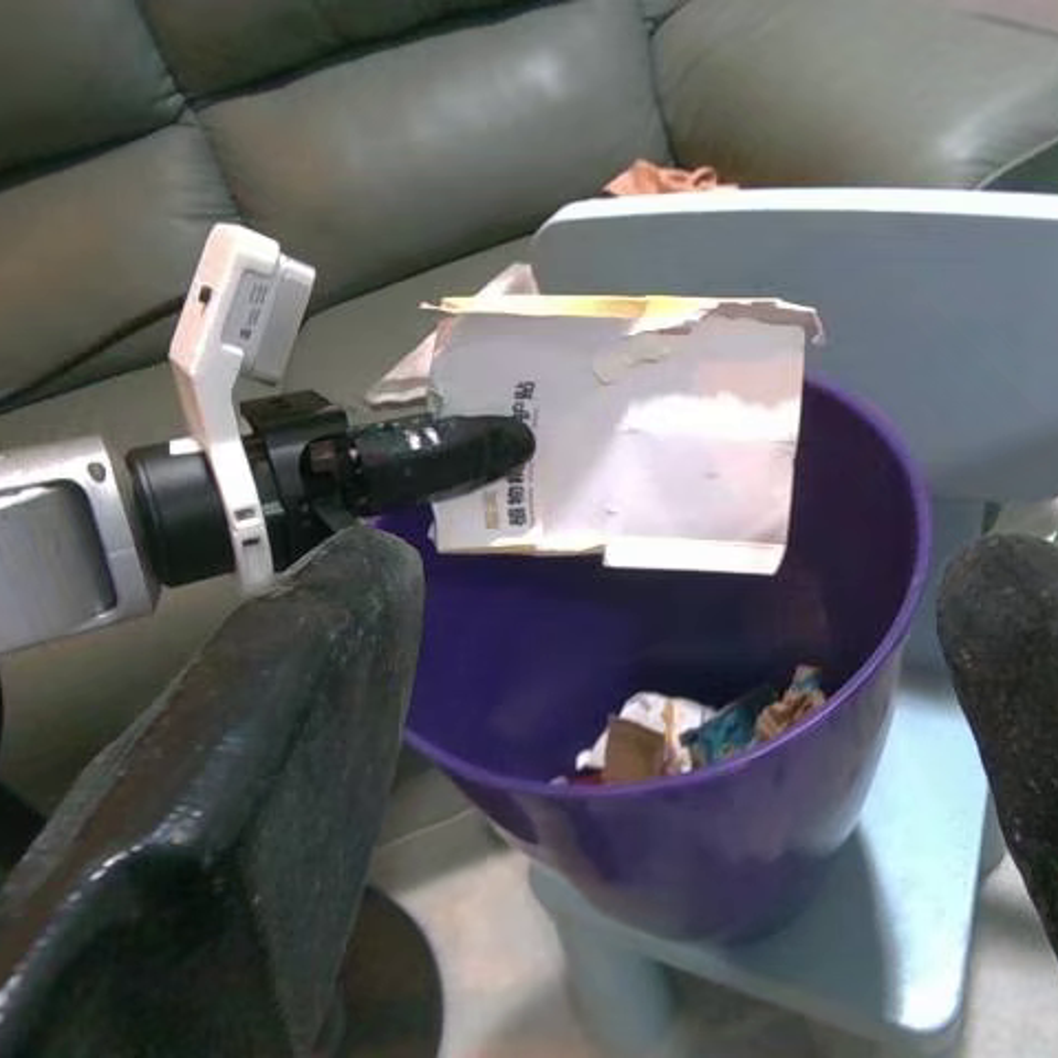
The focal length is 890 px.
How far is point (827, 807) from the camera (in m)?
0.41
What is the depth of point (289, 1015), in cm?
6.7
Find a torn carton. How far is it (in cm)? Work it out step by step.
Pixel: (629, 452)
Edge pixels: (607, 565), (626, 299)
Size in the image = sqrt((626 - 607)^2 + (565 - 299)^2) = 267 px
True size: about 11.2 cm
Depth = focal length * true size / size in the image = 890 * 11.2 / 267 = 37.3 cm
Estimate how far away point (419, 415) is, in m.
0.35
